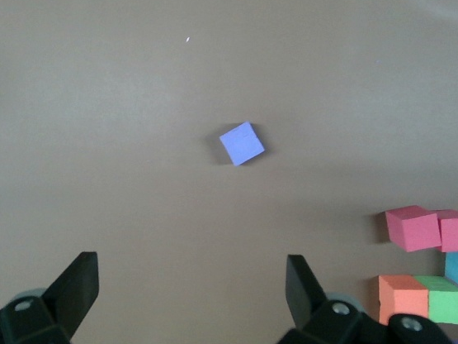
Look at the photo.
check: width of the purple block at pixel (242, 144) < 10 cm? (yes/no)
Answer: Yes
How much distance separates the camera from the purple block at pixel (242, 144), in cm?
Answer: 56.5 cm
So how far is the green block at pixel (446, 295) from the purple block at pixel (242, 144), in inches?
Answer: 17.8 in
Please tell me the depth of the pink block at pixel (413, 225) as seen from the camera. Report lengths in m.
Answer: 0.558 m
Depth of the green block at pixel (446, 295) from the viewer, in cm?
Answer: 56.5 cm
